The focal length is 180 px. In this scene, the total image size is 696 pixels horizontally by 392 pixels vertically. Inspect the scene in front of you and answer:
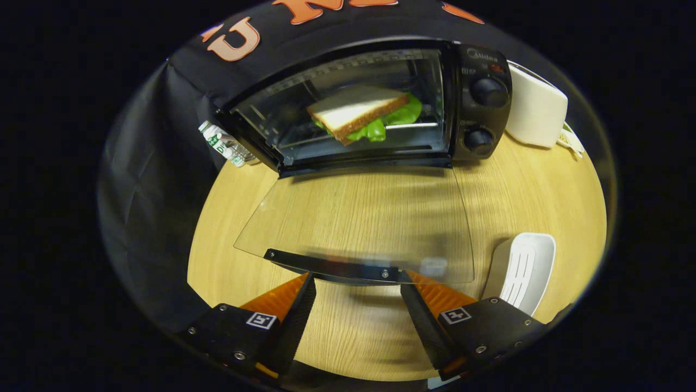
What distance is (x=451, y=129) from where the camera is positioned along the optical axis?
0.500 feet

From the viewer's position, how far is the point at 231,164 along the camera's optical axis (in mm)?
470

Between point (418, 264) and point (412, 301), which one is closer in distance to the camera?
point (412, 301)

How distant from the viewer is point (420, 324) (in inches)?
3.10

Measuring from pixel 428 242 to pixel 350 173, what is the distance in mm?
160

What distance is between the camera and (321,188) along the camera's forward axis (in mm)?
275

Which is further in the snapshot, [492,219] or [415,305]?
[492,219]

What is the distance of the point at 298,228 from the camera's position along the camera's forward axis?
0.820 feet

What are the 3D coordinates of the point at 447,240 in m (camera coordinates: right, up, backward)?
(0.105, -0.048, -0.174)

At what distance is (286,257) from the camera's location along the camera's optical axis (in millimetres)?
164

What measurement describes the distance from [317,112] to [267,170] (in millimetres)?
228

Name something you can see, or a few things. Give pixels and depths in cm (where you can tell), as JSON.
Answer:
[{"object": "tabletop", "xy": [544, 196]}, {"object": "handle bar", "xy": [331, 267], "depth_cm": 14.7}]

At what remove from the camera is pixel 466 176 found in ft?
0.67

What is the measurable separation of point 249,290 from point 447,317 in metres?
0.30

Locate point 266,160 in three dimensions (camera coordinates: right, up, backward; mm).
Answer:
(-135, 77, -249)

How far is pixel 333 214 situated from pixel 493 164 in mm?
256

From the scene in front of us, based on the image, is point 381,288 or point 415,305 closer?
point 415,305

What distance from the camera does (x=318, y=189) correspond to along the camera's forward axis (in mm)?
275
